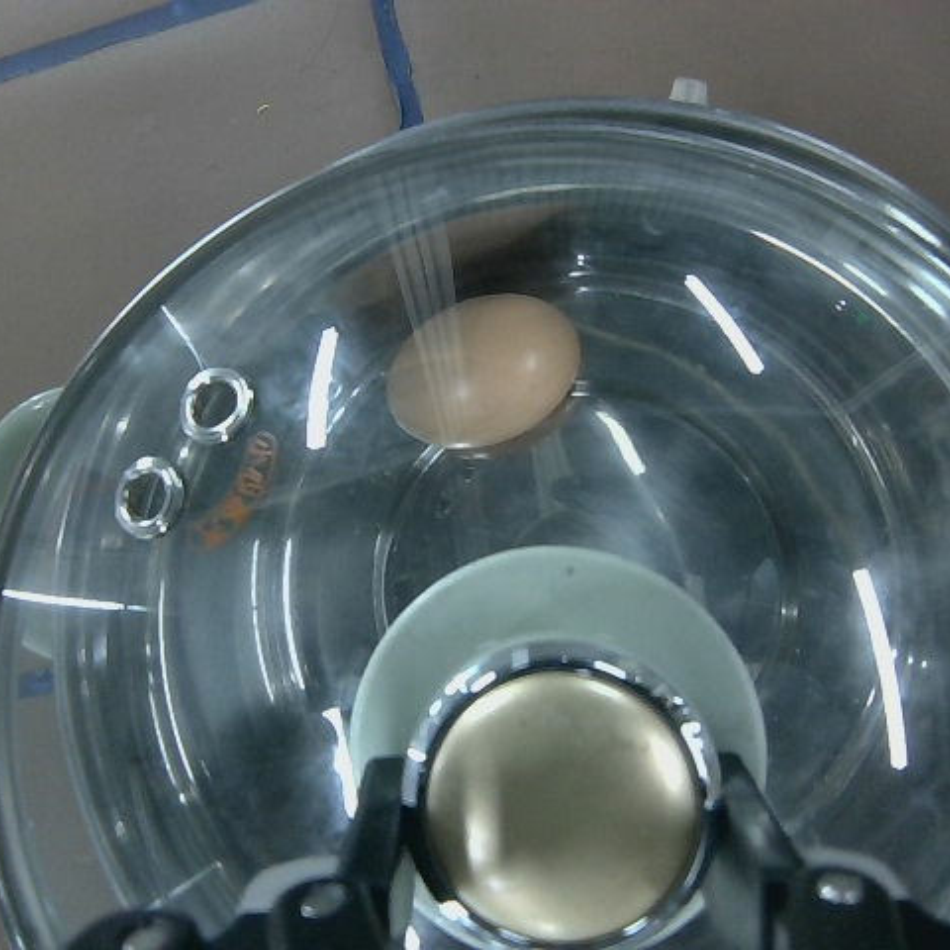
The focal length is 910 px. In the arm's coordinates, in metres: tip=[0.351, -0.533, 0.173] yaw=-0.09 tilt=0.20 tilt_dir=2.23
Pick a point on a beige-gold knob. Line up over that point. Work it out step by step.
Beige-gold knob: at (563, 798)
Where the gripper would land: (552, 813)
Offset right in the image: about 0.003 m
Offset up in the image: about 0.009 m
Image right, in the arm's axes = (cos(yaw), sin(yaw)) = (cos(-0.09), sin(-0.09)) = (0.996, -0.090)
Image up, in the arm's axes = (-sin(yaw), cos(yaw)) = (0.090, 0.996)
Move = offset right * image right + offset up * image up = 0.003 * (0.996, -0.090) + 0.009 * (0.090, 0.996) = (0.004, 0.009) m
New position = tip + move = (0.351, -0.533) + (0.004, 0.009) = (0.355, -0.524) m
Distance to move = sqrt(0.004^2 + 0.009^2) = 0.010 m
Lined up already (within 0.02 m)? 0.010 < 0.02, so yes
